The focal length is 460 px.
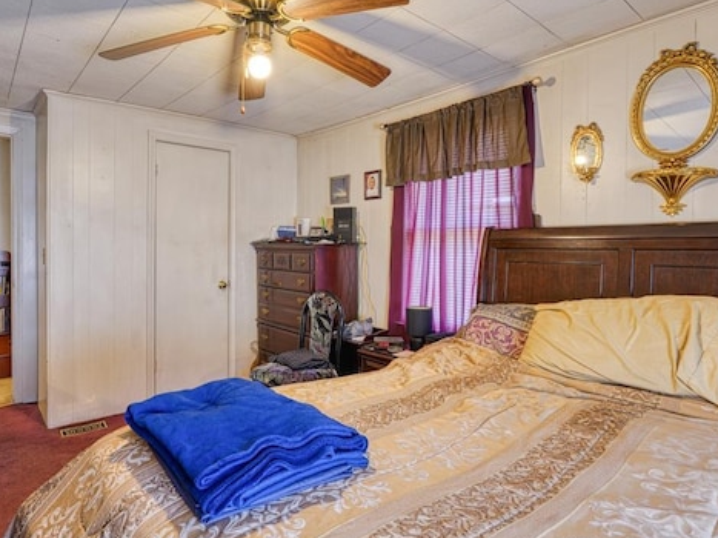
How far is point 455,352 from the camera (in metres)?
2.27

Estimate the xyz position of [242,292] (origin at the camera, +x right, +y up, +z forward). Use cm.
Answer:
(-106, -21, 406)

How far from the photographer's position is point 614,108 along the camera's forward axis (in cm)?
237

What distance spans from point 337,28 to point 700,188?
1.78m

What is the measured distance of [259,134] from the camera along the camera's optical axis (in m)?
4.08

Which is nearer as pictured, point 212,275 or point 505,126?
point 505,126

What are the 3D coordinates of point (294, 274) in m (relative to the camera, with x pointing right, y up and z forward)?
(-0.53, -0.04, 3.67)

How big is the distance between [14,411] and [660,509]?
13.4 ft

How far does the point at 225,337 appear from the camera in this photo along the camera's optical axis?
399cm

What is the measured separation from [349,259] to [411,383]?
192cm

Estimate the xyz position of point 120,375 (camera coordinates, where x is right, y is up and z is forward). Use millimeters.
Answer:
(-1821, -811, 3393)

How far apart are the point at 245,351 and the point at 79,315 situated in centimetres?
143

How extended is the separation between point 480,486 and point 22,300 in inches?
148

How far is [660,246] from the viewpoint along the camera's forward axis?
2169 millimetres

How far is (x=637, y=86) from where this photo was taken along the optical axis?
2277 mm

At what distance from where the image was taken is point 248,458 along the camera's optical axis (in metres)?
0.98

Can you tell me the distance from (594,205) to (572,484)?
5.62ft

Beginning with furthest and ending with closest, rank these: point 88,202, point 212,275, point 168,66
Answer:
point 212,275, point 88,202, point 168,66

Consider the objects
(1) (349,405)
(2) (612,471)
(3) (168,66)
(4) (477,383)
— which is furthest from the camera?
(3) (168,66)

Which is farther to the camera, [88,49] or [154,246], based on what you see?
[154,246]

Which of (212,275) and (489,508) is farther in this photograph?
(212,275)

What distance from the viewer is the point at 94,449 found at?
4.19ft

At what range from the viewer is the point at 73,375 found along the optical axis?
314 cm
